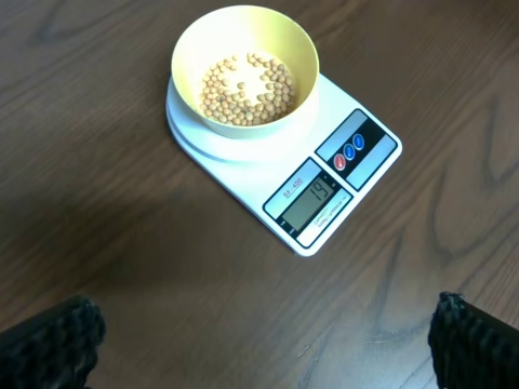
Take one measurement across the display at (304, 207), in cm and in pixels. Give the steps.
Real span ≈ 4.9 cm
Opposite edges: (290, 223), (326, 184)
Span in pixels = √((326 − 290)² + (223 − 184)²) = 53 px
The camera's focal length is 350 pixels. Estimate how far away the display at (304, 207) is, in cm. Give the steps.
Distance from the camera = focal length × real span ÷ span in pixels = 350 × 4.9 ÷ 53 = 32.4 cm
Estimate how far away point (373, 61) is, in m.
0.391
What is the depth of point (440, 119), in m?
0.370
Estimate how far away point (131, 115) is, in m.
0.356
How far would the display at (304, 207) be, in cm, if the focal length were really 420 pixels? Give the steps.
Distance from the camera = focal length × real span ÷ span in pixels = 420 × 4.9 ÷ 53 = 38.8 cm
